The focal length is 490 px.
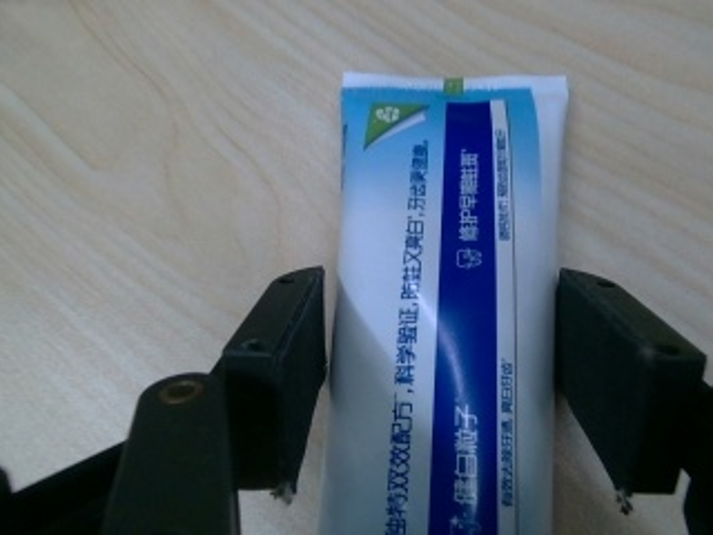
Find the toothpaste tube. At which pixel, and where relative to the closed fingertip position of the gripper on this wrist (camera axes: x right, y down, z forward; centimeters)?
(444,324), offset (0.1, 0.5, -1.4)

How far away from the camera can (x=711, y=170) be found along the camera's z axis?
0.381ft

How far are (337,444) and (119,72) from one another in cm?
12.5

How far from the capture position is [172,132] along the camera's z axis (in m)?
0.139

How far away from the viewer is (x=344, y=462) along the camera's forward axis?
0.310 ft

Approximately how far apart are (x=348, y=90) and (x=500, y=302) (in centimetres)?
7.0

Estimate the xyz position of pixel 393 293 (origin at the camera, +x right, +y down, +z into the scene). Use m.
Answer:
(0.008, 0.005, 0.101)

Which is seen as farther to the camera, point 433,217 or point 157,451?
point 433,217

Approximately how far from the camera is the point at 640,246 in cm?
11.3

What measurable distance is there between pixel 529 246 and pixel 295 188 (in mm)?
64

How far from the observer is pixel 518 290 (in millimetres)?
91

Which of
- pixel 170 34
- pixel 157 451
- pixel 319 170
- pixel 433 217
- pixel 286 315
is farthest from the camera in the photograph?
pixel 170 34

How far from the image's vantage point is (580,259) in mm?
114

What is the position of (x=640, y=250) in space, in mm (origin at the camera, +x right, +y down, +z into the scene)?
(69, -4, 113)

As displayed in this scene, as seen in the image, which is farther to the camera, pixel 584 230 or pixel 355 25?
pixel 355 25

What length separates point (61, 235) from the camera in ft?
0.440

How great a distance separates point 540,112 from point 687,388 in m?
0.078

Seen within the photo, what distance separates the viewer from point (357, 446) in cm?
9.5
